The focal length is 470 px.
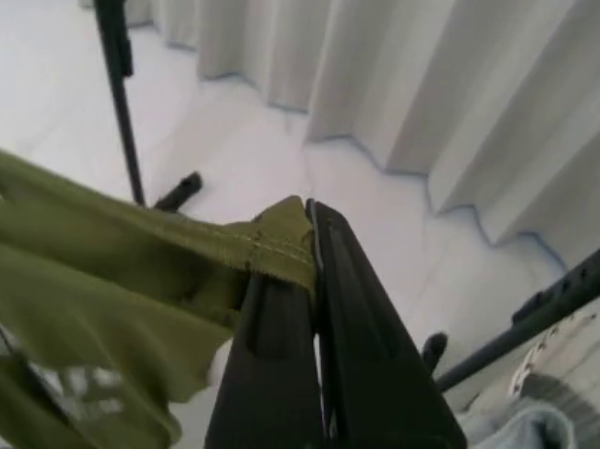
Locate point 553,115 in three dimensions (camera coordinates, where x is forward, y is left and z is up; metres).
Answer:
(1.040, -0.547, 0.238)

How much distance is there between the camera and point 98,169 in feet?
3.933

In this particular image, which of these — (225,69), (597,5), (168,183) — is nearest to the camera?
(597,5)

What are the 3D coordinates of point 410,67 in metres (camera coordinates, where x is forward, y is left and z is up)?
(1.150, -0.266, 0.383)

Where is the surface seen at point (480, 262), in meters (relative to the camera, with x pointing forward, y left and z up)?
(1.264, -0.476, -0.101)

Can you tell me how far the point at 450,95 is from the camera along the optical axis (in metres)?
1.150

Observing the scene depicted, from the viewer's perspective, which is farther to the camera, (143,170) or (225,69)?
(225,69)

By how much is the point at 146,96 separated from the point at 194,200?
0.430m

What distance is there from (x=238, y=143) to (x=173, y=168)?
0.209 m

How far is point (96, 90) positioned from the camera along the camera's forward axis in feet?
4.495

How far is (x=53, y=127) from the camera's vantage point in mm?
1253

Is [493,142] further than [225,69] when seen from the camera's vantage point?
No

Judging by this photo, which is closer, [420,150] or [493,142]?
[493,142]

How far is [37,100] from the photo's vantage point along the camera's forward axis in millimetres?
1303

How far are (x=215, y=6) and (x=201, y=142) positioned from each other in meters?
0.387

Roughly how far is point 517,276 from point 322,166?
1.978 ft

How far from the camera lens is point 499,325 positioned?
115.6 cm

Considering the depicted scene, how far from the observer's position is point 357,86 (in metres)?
1.276

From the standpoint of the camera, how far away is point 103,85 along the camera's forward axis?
1.381 m

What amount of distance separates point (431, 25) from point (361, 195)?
1.539 ft

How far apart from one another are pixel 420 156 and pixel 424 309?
432 mm

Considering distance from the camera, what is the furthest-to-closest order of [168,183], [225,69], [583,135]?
[225,69] → [168,183] → [583,135]

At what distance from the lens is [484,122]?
1107mm
